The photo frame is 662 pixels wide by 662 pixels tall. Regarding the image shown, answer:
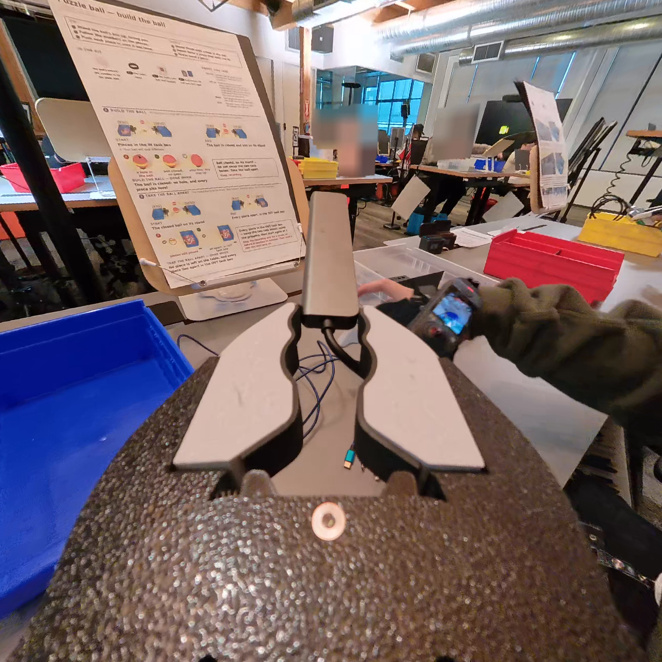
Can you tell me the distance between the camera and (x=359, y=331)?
4.73 inches

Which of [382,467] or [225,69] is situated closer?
[382,467]

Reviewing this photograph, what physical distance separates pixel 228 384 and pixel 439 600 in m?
0.07

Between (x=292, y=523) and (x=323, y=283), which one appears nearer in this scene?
(x=292, y=523)

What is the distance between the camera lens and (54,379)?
1.291ft

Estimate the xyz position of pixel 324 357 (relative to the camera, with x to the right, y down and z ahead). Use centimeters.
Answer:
(-1.1, 4.8, 49.8)

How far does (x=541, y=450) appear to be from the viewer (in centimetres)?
37.1

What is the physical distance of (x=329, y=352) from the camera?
0.51m

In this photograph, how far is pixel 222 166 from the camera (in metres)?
0.51

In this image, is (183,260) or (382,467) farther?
(183,260)

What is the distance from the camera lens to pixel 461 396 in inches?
3.09

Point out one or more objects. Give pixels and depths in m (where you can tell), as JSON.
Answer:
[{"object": "red bin", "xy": [551, 265], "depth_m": 0.712}, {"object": "blue bin", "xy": [68, 404], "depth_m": 0.382}, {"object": "stand", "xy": [186, 157], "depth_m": 0.472}, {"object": "grey USB hub", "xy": [329, 254], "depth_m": 0.156}, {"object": "clear plastic box", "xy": [401, 261]}]

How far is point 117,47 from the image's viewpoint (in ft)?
1.40

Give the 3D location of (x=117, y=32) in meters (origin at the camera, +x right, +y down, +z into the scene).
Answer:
(-0.329, -0.461, 0.429)

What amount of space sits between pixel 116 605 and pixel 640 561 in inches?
19.29

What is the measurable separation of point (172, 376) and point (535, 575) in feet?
1.42

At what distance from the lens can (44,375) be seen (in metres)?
0.39

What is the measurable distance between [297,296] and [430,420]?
63.3 centimetres
